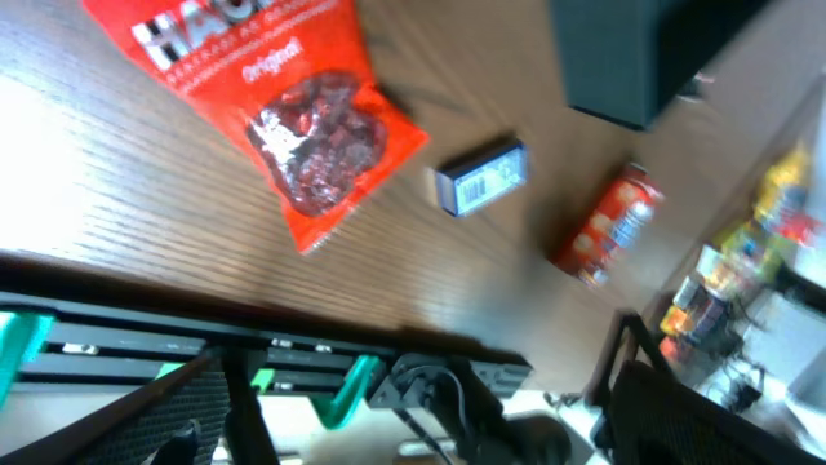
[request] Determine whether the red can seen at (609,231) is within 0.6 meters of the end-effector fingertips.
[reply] yes
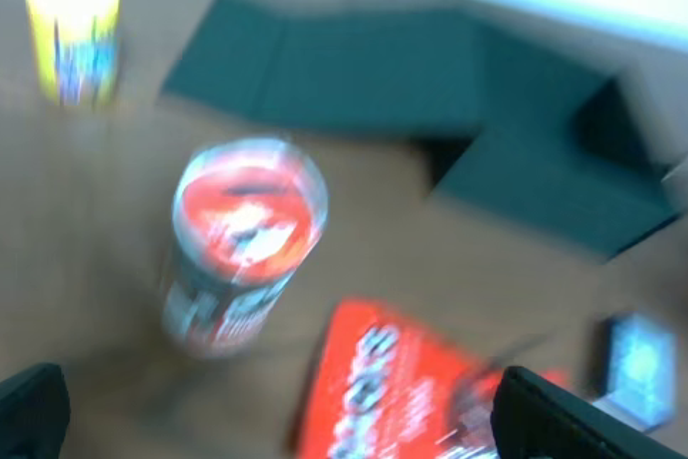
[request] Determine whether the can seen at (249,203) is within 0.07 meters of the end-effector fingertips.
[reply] no
